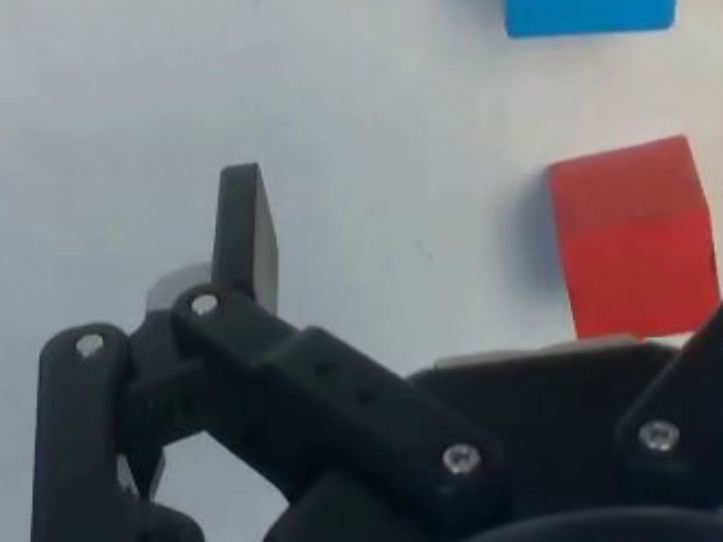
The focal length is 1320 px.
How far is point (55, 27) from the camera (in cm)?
45.5
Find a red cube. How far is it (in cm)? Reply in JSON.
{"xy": [634, 242], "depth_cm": 43.4}
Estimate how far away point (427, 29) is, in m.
0.447
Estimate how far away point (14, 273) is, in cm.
51.8
